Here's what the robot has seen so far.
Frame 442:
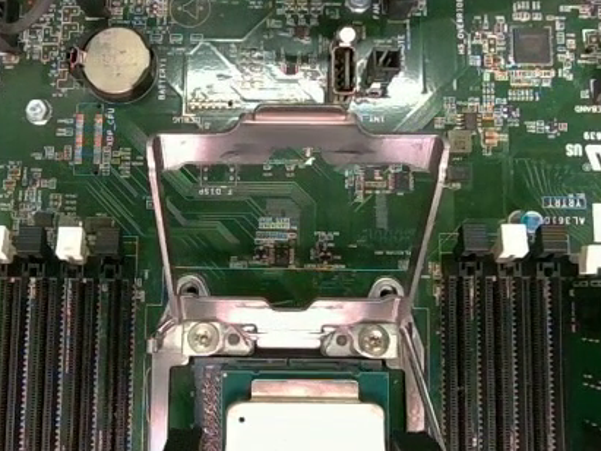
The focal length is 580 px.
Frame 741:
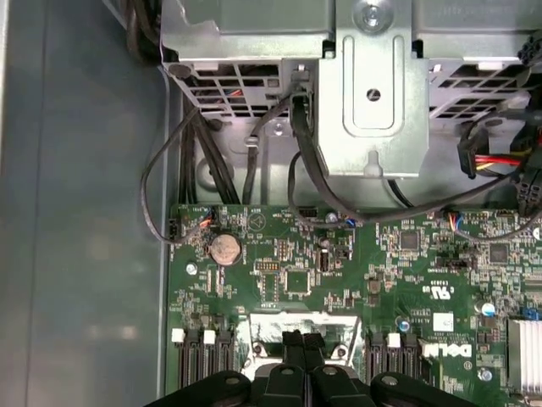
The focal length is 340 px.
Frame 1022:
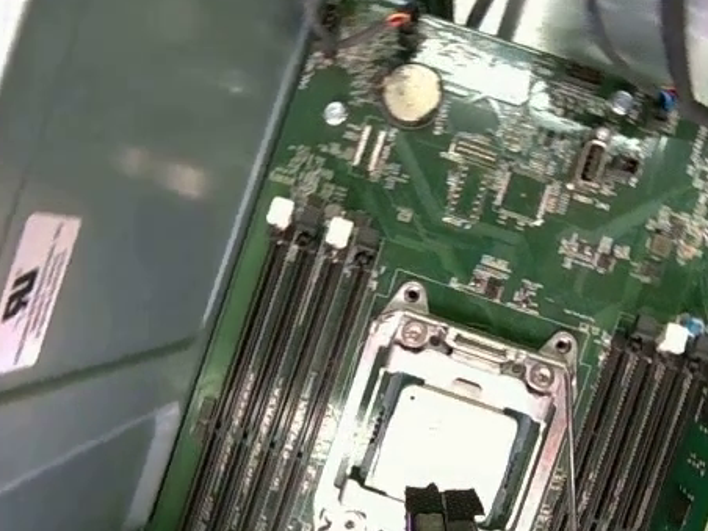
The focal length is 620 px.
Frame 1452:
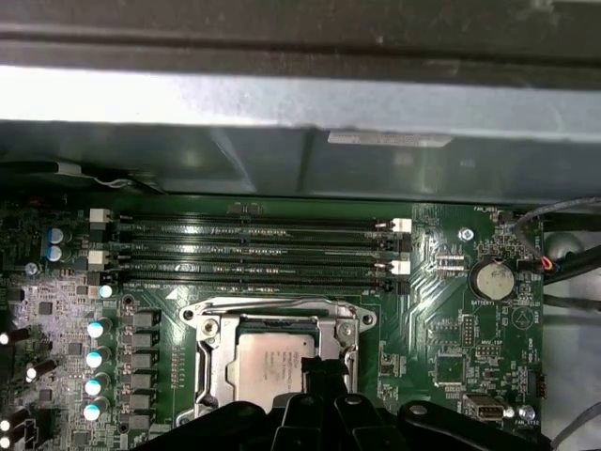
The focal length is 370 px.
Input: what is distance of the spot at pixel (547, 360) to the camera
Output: 213 mm.
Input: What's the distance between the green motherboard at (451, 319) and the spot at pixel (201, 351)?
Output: 132 mm.
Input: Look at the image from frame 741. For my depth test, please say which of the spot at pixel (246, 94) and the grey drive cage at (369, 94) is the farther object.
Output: The spot at pixel (246, 94).
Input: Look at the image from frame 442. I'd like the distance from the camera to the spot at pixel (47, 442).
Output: 155 mm.
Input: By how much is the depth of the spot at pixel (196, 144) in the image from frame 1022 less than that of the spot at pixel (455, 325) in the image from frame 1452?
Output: 31 mm.
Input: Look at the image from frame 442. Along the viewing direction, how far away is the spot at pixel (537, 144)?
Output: 173 mm.
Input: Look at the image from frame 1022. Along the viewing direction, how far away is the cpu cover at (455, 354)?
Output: 210 mm.
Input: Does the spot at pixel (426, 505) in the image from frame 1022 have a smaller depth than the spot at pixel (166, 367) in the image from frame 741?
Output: Yes.
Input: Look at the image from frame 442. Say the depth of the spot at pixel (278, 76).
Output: 171 mm.
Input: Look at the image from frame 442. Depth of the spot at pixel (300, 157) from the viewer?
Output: 170 mm.
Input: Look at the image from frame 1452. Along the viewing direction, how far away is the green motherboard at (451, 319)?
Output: 198 mm.
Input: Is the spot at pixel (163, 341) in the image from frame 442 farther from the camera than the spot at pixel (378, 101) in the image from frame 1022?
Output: No.
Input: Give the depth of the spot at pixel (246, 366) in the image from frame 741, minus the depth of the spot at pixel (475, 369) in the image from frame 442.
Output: 59 mm.
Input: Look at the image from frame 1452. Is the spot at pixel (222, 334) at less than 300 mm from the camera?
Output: Yes.
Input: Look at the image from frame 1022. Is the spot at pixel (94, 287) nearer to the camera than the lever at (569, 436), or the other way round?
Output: The spot at pixel (94, 287).
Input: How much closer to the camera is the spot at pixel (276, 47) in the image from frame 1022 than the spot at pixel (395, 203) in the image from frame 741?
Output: 35 mm.
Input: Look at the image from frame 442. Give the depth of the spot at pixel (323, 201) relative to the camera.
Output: 168 mm.
